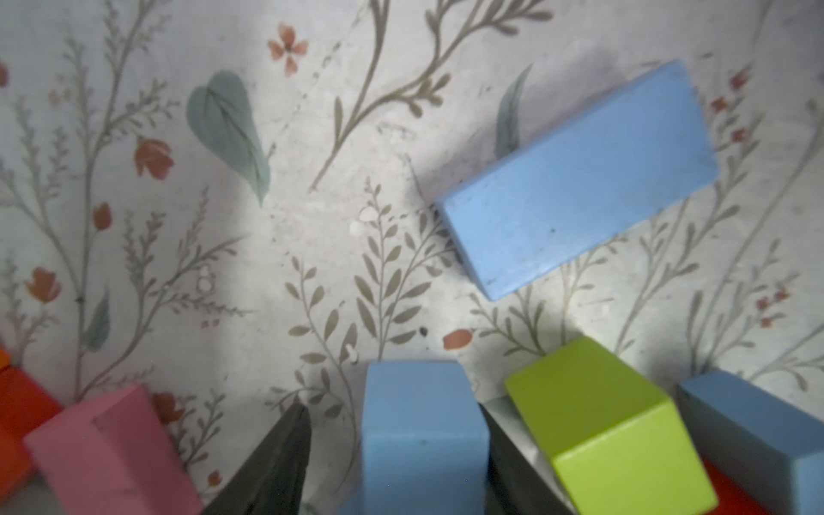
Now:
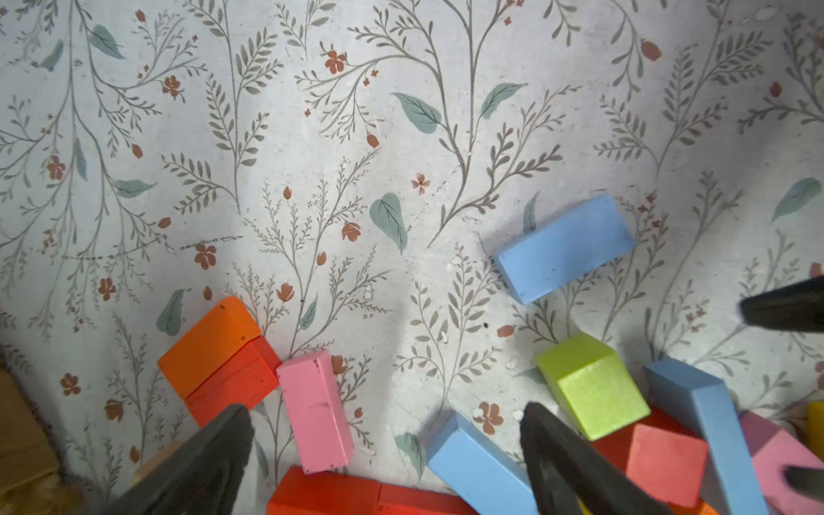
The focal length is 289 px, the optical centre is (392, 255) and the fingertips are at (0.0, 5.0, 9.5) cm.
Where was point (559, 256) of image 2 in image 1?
[564, 207]
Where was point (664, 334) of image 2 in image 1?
[717, 333]
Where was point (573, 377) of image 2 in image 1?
[584, 448]
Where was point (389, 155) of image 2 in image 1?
out of view
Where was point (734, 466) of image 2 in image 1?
out of view
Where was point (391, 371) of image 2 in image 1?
[263, 413]
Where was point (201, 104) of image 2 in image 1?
out of view
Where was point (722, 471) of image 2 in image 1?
out of view
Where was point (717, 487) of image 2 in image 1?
out of view
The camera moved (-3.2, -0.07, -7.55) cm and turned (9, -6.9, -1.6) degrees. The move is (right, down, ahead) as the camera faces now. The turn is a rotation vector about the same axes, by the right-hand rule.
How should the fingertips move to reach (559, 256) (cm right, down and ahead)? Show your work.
Same point in image 1: (564, 207)
Lens distortion: small
With the camera's turn undone = (564, 207) rotated by (-9, 6.9, 1.6) degrees = (613, 256)
Shift in x = 613 − 559 = 54 px
Pixels from centre = 613 − 392 = 221 px
Depth = (focal length × move right − pixels from centre × move ahead) ÷ shift = (289 × (-3.2) − 221 × (-7.55)) ÷ 54 = (-924.8 − (-1668.55)) ÷ 54 = 743.75 ÷ 54 = 13.8 cm
Right of the camera = (x − centre x) × depth ÷ focal length = (559 − 392) × 13.8 ÷ 289 = 8.0 cm
Down from the camera = (y − centre y) × depth ÷ focal length = (256 − 255) × 13.8 ÷ 289 = 0.0 cm
From the fingertips = (right, down, depth) − fingertips = (8.0, 0.0, 13.8) − (0.0, 5.0, 9.5) = (8.0, -5.0, 4.3) cm
Is that point where the fingertips would close? no
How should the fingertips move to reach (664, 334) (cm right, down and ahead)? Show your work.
Same point in image 1: (717, 333)
Lens distortion: small
With the camera's turn undone = (717, 333) rotated by (-9, 6.9, 1.6) degrees = (833, 415)
Shift in x = 833 − 664 = 169 px
Pixels from centre = 833 − 392 = 441 px
Depth = (focal length × move right − pixels from centre × move ahead) ÷ shift = (289 × (-3.2) − 441 × (-7.55)) ÷ 169 = (-924.8 − (-3329.55)) ÷ 169 = 2404.75 ÷ 169 = 14.2 cm
Right of the camera ≈ 13.5 cm
Down from the camera ≈ 3.7 cm
From the fingertips = (right, down, depth) − fingertips = (13.5, 3.7, 14.2) − (0.0, 5.0, 9.5) = (13.5, -1.3, 4.7) cm
Is that point where the fingertips would close? no
